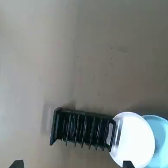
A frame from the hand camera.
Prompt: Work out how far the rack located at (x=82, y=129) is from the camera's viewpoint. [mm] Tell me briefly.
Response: It's about 589 mm away.

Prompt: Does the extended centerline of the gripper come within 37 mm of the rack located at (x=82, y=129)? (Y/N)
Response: N.

